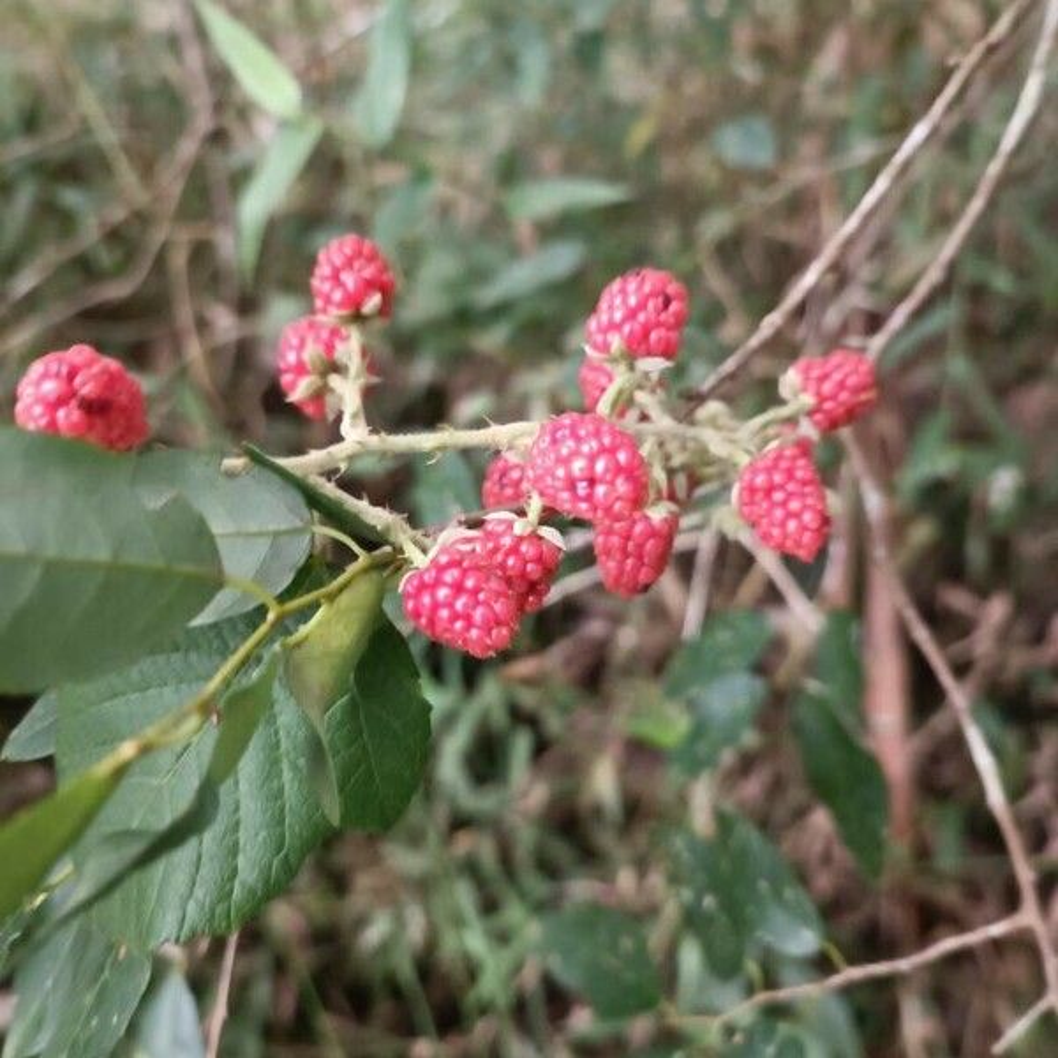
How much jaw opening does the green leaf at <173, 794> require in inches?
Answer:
roughly 1.5 inches
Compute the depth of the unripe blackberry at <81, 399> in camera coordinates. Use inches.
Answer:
roughly 9.9 inches
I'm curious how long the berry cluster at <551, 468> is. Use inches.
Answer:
roughly 4.3 inches
